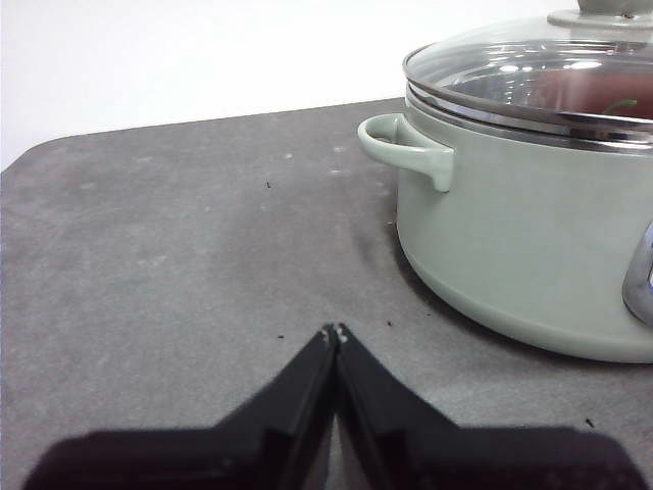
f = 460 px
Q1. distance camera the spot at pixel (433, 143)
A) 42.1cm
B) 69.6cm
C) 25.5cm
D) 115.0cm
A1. C

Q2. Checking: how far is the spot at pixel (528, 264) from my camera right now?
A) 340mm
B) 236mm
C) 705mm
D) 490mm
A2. B

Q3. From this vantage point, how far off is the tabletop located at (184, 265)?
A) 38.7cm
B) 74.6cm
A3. A

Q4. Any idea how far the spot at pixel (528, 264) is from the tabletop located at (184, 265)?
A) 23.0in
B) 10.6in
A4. B

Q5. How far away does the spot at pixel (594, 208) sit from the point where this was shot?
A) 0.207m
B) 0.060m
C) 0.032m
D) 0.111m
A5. A

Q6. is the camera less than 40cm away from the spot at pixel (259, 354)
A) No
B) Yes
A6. B

